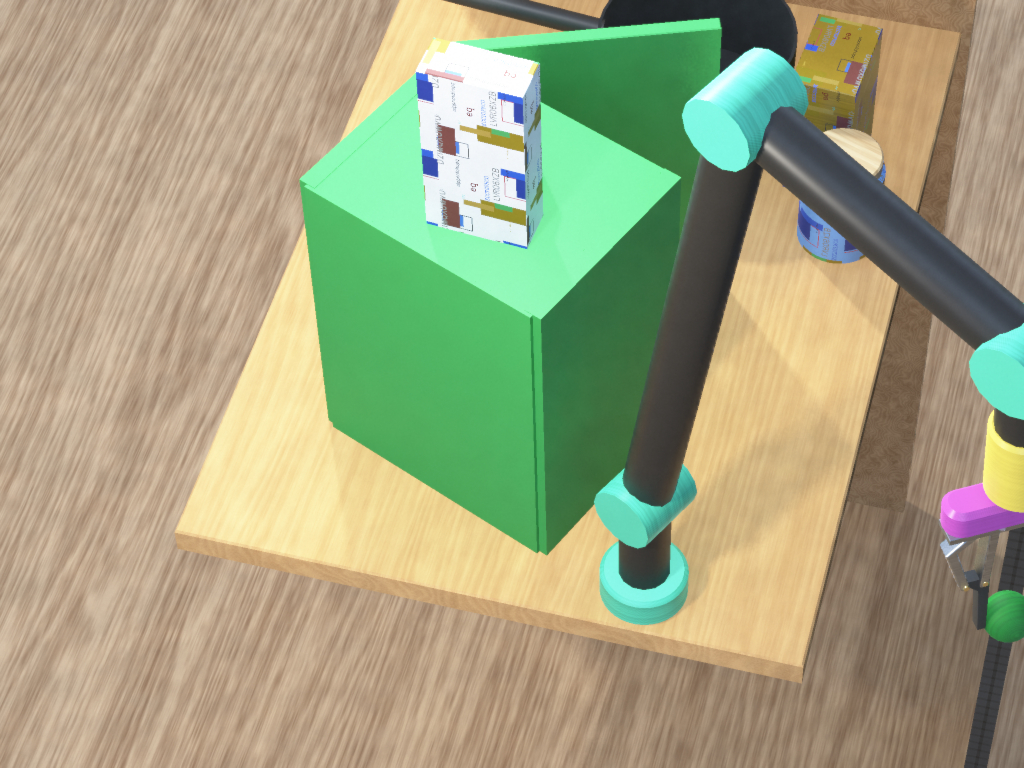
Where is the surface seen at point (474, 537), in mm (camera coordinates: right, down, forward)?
(-34, 141, 2631)

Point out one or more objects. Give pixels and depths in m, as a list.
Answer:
- ball [1005,616]: 2.174 m

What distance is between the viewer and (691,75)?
2.60 meters

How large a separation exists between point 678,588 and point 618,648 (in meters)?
1.03

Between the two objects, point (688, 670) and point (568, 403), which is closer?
point (568, 403)

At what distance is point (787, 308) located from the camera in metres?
2.79

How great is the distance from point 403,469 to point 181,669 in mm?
980

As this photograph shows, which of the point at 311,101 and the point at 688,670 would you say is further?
the point at 311,101

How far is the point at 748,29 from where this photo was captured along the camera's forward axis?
9.738 feet

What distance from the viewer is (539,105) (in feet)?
7.59

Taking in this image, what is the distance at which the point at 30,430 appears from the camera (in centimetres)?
380.7

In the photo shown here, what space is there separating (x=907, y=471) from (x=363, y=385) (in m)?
1.19

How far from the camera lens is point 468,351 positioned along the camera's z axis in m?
2.46

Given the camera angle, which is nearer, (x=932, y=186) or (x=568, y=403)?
(x=568, y=403)

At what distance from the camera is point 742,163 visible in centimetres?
200.6

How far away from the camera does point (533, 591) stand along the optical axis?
259.3cm

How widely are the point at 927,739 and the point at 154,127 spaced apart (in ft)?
4.78

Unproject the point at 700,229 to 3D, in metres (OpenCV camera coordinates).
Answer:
(0.139, -0.114, 2.114)
